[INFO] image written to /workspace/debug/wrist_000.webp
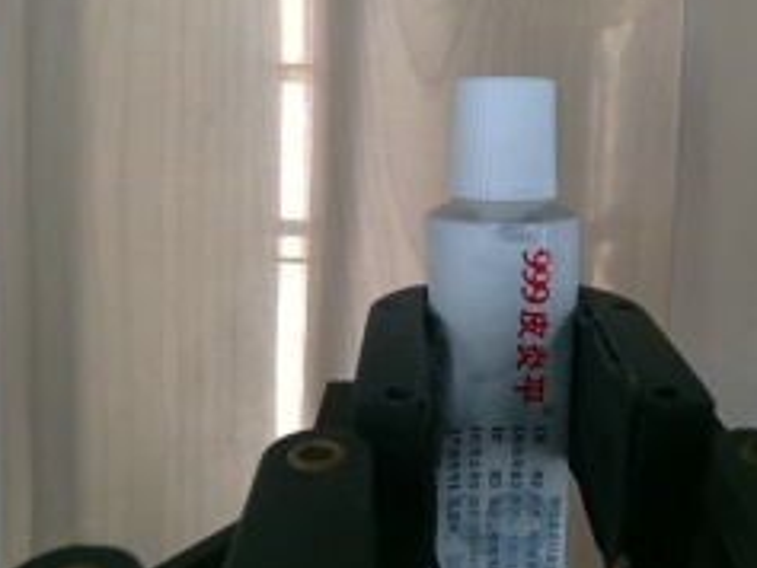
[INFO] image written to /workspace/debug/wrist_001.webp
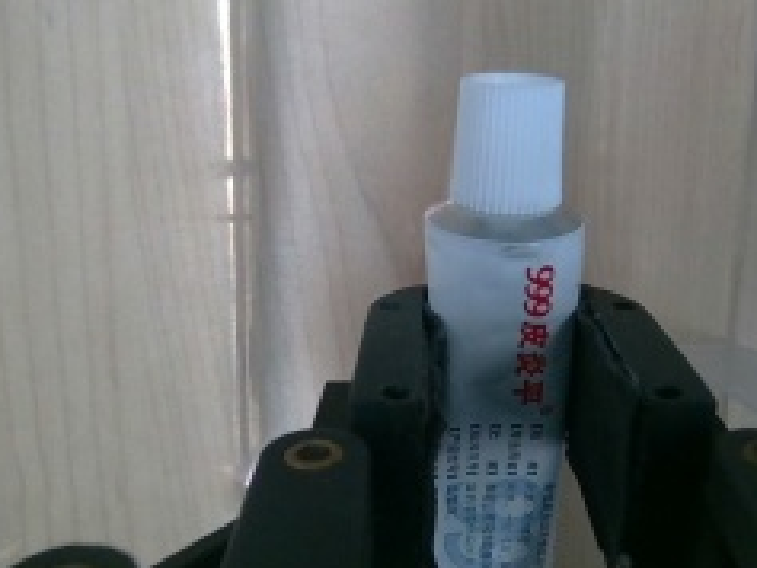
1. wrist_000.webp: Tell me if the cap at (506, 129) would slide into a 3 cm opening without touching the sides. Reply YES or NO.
YES
